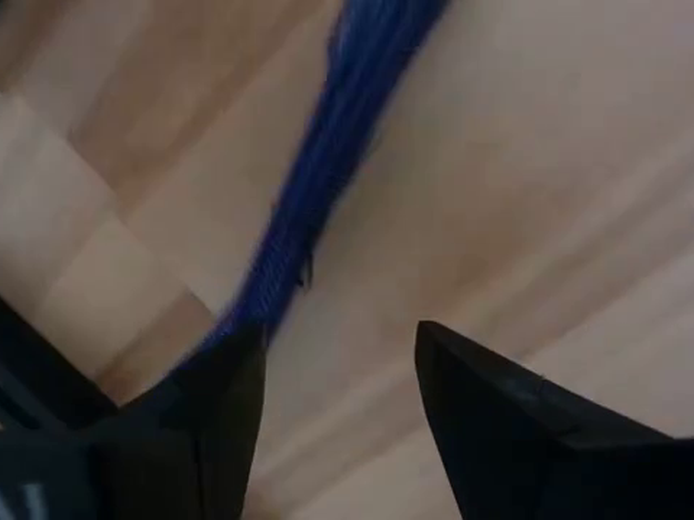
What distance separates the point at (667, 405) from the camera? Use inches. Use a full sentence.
The estimated depth of the point at (667, 405) from the camera is 5.5 in.

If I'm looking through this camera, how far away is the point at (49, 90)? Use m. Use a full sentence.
The depth of the point at (49, 90) is 0.126 m.

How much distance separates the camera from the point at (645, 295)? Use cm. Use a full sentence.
From the lens, the point at (645, 295) is about 13.1 cm away.

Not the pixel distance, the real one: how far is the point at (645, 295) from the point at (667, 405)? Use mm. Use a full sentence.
The point at (667, 405) lies at a distance from the point at (645, 295) of about 34 mm.

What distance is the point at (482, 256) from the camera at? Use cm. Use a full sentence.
Along the camera's viewing axis, the point at (482, 256) is 13.1 cm out.

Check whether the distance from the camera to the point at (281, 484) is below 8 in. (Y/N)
Y.

